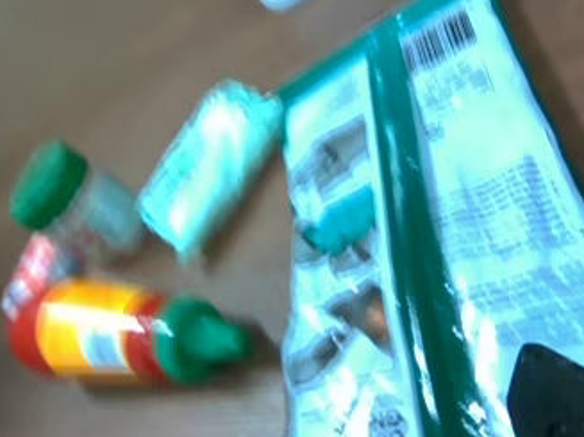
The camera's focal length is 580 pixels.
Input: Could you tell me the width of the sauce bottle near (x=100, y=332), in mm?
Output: 49 mm
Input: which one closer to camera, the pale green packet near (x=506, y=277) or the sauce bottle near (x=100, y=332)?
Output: The pale green packet
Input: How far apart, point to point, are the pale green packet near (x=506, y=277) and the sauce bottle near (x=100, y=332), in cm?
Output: 20.4 cm
